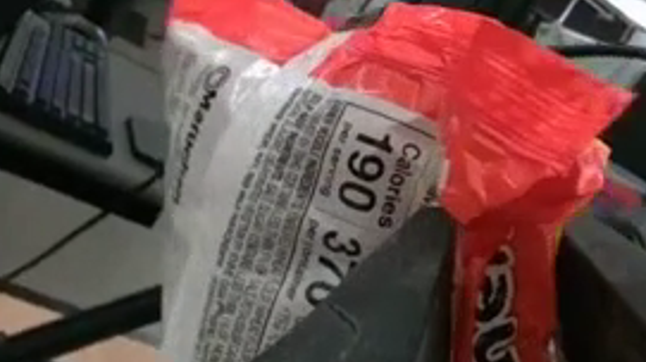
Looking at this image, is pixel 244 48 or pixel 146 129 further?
pixel 146 129

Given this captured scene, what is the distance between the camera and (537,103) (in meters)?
0.101

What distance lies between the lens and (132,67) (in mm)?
1271

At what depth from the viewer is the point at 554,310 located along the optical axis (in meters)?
0.093

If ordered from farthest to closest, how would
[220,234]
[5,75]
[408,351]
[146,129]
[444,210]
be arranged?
[146,129] → [5,75] → [220,234] → [444,210] → [408,351]

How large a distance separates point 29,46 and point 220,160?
102.6 centimetres

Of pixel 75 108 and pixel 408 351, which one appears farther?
pixel 75 108

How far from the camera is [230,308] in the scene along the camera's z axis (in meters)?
0.121

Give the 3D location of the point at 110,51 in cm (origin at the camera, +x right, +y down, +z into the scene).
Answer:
(-33.5, -21.1, 128.1)

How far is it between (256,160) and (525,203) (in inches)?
1.75

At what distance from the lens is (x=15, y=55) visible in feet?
3.312

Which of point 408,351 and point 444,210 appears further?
point 444,210

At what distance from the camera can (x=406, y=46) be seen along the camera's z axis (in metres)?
0.112

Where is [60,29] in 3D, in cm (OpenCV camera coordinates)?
(-39.2, -23.2, 121.5)

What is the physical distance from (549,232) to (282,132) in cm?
4.4

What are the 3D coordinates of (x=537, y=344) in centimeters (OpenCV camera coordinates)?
(2.6, 2.0, 9.3)

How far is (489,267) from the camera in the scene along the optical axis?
0.309ft

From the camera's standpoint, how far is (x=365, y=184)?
11.2 cm

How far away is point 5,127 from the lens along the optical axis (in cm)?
88.5

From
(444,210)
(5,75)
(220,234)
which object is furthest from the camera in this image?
(5,75)

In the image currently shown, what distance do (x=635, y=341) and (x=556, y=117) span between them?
3.7cm

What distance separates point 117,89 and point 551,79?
1.082 m
